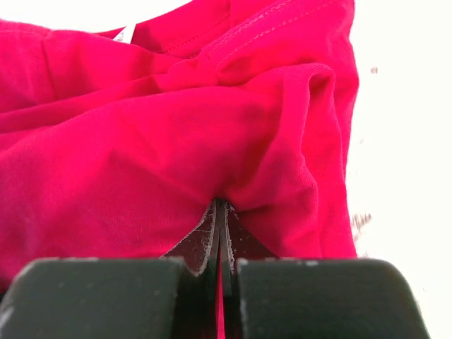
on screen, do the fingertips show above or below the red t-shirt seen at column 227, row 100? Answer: Below.
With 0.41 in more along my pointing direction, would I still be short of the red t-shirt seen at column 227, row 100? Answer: Yes.
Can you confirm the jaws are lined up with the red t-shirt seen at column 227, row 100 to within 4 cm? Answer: No.
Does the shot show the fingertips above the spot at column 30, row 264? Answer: Yes.
